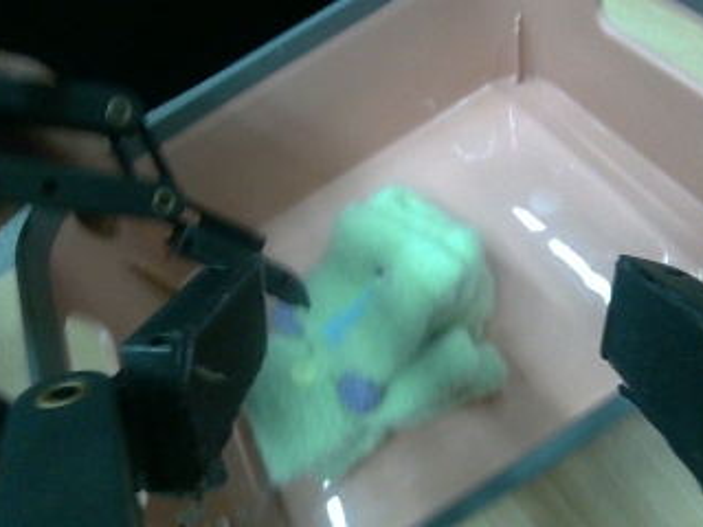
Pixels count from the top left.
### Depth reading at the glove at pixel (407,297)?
16.7 cm.

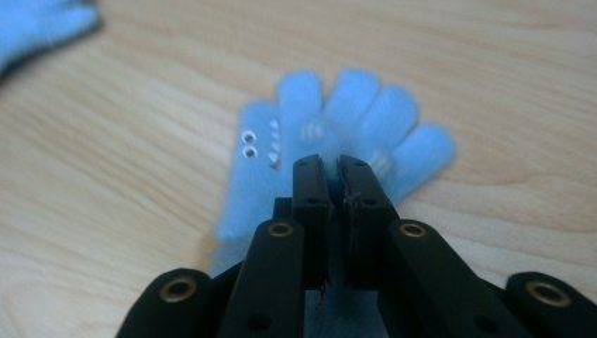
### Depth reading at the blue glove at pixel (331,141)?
11.5 cm.

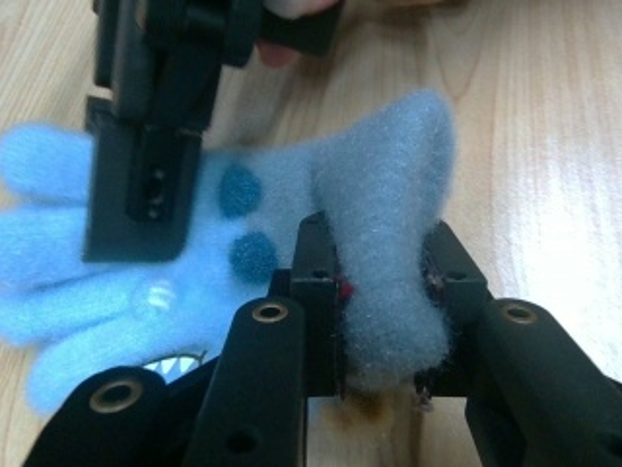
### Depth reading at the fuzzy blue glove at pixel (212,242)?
10.2 cm.

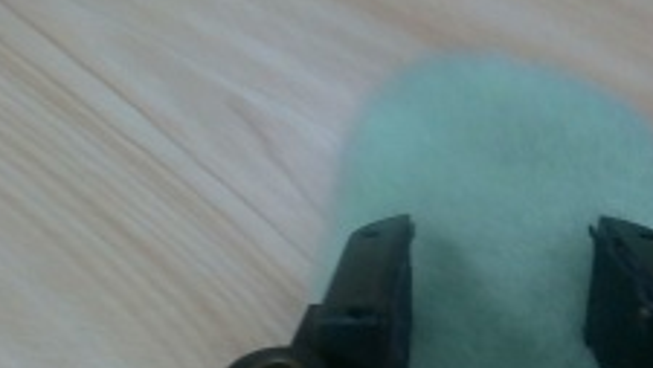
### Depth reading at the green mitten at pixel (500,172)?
12.4 cm.

